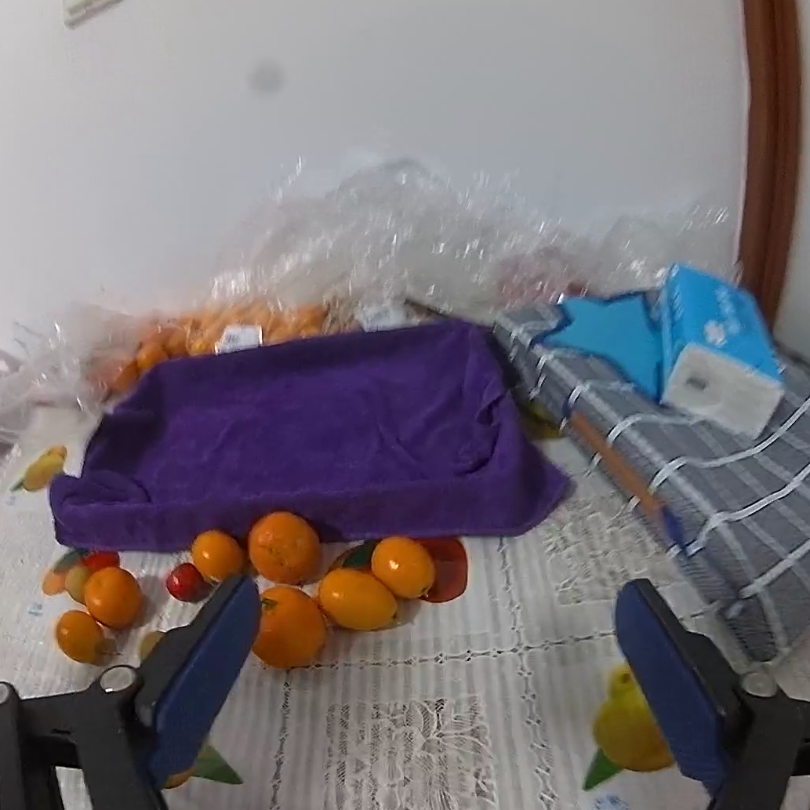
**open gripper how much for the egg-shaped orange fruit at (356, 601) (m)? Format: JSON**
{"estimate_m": 0.041}

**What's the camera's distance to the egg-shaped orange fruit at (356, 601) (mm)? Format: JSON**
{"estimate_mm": 237}

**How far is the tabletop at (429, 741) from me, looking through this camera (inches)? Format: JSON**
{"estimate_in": 7.8}

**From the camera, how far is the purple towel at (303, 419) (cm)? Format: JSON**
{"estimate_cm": 39.0}

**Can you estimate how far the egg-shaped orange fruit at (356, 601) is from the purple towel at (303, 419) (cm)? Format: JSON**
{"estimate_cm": 19.7}

